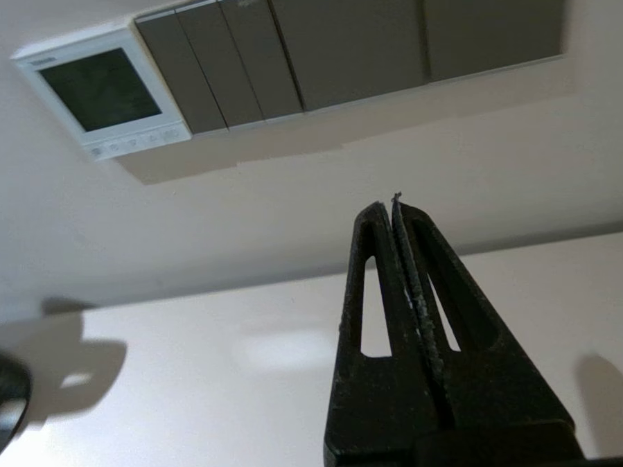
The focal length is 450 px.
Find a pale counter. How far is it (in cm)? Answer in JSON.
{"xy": [578, 319], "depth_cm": 35.5}
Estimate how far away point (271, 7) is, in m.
0.265
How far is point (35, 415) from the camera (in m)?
0.428
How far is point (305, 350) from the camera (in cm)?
39.9
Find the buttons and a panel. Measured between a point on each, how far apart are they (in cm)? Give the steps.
Buttons: at (136, 143), depth ≈ 34.0 cm
Panel: at (100, 91), depth ≈ 30.9 cm
Gap in the image plane ≈ 3.2 cm
Depth gap = 34.0 − 30.9 = 3.1 cm
Total distance = √(gap in the image plane² + depth gap²) = √(3.2² + 3.1²) = 4.5 cm
